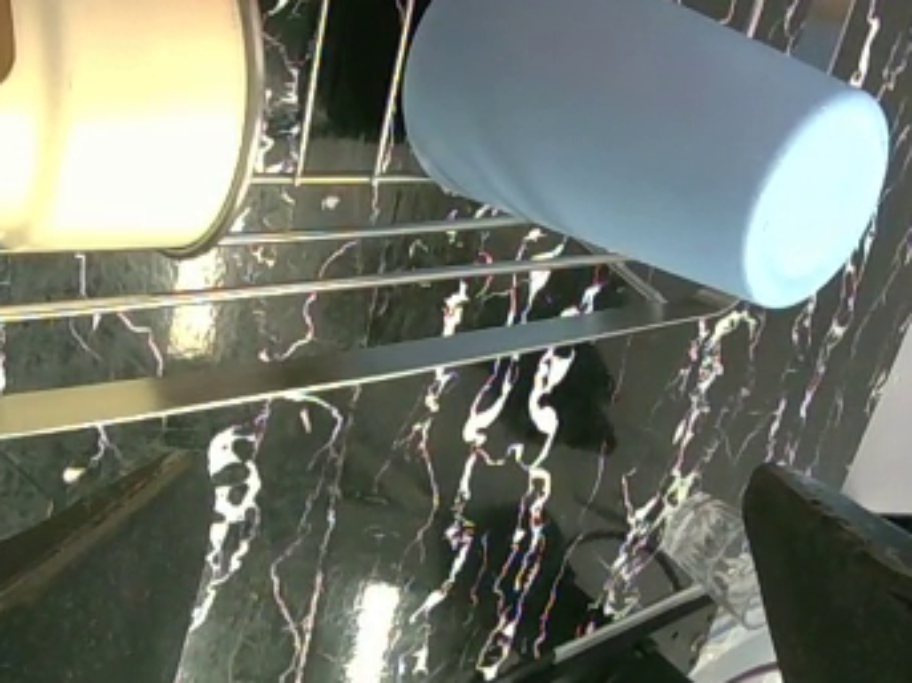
If you covered the right half of this photo with your hand, would most of the mug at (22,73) still be visible?
Yes.
If a zoomed-in crop is centered on the cup and I want it on the mug instead, which way do I slide the crop, left or right?
Left.
Assuming they are the same real size, which would fill less of this camera's frame, the cup or the mug?
The cup.
